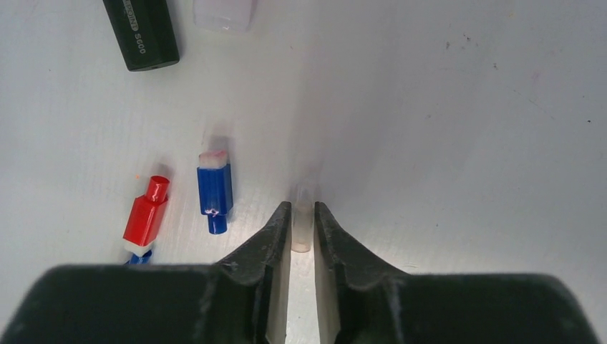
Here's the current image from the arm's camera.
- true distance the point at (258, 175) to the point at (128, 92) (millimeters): 73
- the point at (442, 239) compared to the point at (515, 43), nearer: point at (515, 43)
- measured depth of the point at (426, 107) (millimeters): 135
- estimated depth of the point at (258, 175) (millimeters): 150
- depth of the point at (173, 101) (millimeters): 145
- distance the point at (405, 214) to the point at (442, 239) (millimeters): 22
